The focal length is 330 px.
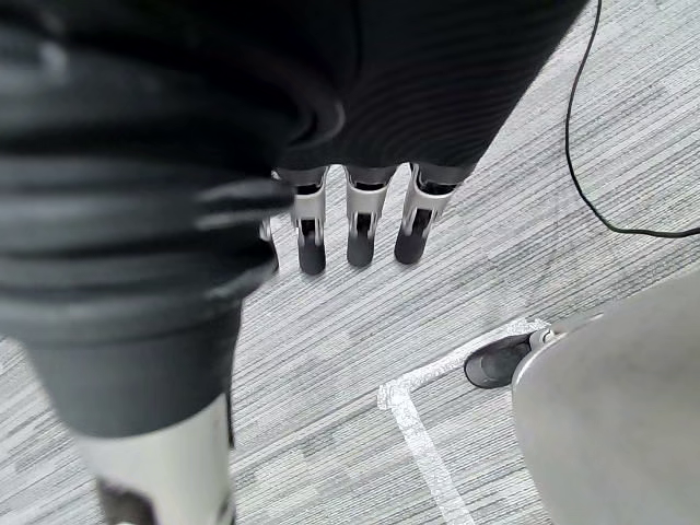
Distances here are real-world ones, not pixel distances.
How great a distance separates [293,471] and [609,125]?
0.787 meters

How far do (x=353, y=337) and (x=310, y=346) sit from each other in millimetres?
89

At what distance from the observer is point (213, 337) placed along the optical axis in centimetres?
5.8

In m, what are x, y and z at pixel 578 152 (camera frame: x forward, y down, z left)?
(0.524, -0.194, -0.377)

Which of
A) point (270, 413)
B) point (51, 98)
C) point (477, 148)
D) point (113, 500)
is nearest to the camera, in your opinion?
point (51, 98)

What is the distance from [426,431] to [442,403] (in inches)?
2.14

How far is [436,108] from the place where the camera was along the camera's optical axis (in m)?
0.063

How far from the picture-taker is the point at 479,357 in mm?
507

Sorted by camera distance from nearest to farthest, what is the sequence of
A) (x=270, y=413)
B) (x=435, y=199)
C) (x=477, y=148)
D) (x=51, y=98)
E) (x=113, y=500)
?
(x=51, y=98), (x=113, y=500), (x=477, y=148), (x=435, y=199), (x=270, y=413)

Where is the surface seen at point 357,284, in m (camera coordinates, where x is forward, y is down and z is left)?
(0.611, 0.019, -0.030)

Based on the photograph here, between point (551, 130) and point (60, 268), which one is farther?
point (551, 130)

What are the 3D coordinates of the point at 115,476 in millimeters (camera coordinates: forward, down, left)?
(61, 37, 42)

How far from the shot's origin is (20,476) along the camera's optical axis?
0.874 metres

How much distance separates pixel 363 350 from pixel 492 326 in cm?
21.8

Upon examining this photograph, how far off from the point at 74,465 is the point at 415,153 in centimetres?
109.4

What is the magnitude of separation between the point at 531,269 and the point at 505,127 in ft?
0.805

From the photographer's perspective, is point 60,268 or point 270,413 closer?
point 60,268

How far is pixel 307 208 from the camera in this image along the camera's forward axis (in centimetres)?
12.6

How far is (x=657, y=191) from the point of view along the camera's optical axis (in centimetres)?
48.5

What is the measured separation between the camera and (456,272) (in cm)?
55.7

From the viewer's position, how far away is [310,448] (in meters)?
0.599

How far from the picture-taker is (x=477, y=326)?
1.760 ft
